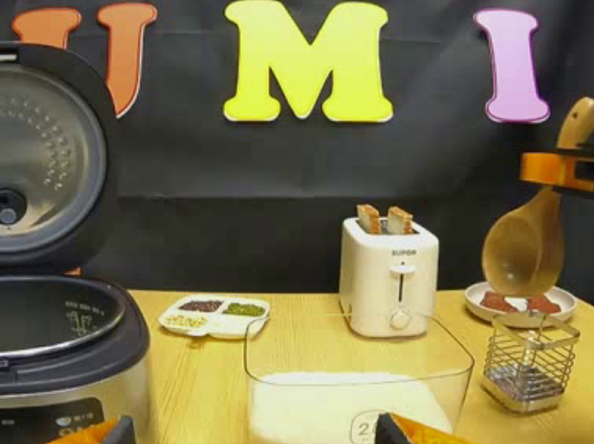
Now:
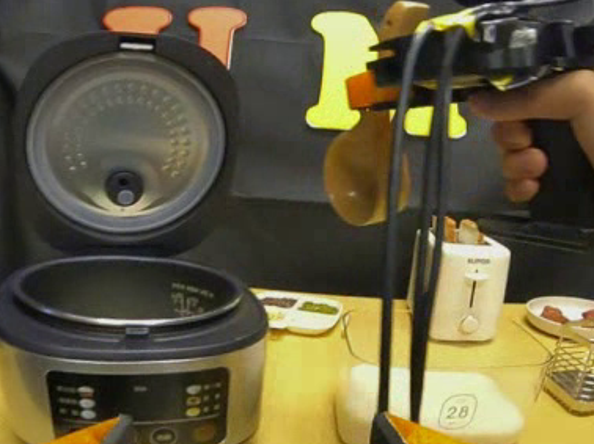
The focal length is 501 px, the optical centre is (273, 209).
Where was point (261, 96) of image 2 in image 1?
[175, 93]
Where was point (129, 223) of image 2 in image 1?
[16, 242]
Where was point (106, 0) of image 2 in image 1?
[14, 5]
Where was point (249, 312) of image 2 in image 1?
[128, 334]
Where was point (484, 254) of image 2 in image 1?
[411, 245]
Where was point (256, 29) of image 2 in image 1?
[168, 22]
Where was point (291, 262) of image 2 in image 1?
[218, 262]
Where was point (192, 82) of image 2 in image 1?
[63, 90]
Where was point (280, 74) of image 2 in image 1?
[194, 68]
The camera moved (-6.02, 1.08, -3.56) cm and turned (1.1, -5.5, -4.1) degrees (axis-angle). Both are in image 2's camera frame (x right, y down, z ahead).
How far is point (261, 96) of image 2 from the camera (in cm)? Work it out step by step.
Match in image 1: (175, 93)
Lens distortion: too large to triangulate
Depth by eye: about 100.6 cm
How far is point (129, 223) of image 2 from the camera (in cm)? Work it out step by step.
Match in image 1: (16, 242)
Lens distortion: too large to triangulate
Depth by eye: about 49.3 cm
